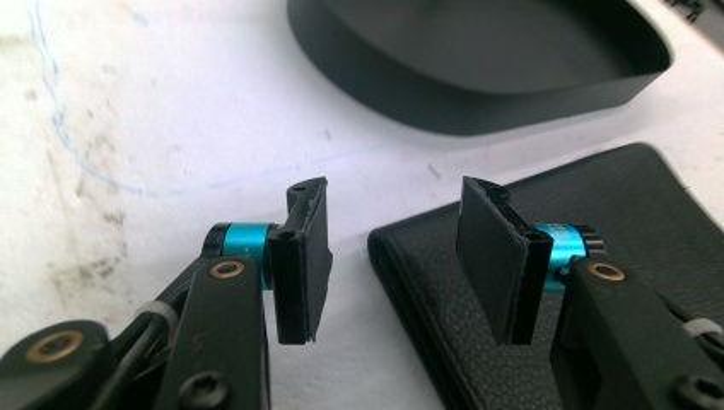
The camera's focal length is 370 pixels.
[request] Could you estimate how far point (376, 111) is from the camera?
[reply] around 17.6 centimeters
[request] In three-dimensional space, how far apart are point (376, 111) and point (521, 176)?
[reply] around 8.0 centimeters
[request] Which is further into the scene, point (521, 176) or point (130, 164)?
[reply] point (521, 176)
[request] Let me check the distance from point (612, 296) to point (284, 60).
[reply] around 16.1 centimeters
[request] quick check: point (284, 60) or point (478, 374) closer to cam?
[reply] point (478, 374)
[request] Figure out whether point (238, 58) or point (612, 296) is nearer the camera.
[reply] point (612, 296)
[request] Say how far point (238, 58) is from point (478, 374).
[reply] around 15.8 centimeters
